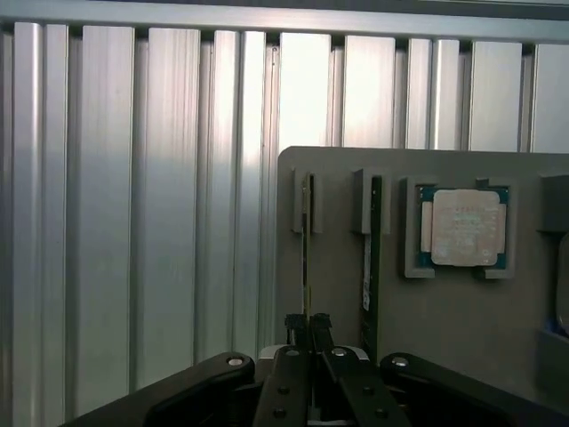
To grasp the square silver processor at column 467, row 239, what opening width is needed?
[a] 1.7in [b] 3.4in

a

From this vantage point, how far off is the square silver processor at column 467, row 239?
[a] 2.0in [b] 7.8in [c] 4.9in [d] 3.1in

b

